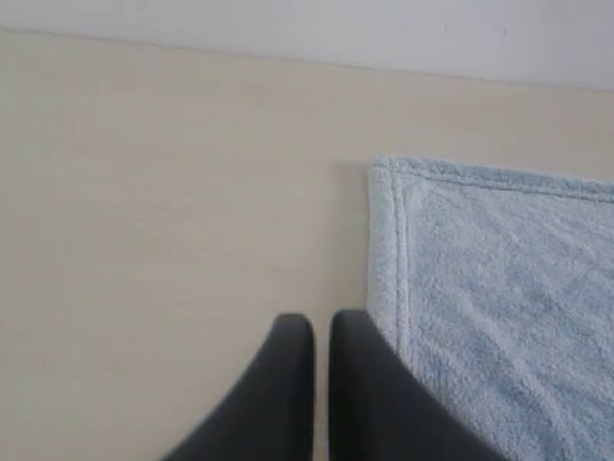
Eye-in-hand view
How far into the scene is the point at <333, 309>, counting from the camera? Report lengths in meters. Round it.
Around 0.40 meters
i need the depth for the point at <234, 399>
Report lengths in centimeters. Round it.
Around 9 centimeters
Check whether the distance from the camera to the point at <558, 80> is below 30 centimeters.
No
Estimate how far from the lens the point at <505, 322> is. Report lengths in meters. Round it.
Around 0.40 meters
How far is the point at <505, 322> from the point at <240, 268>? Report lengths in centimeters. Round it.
Around 15 centimeters
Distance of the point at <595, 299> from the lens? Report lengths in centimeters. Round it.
Around 42 centimeters
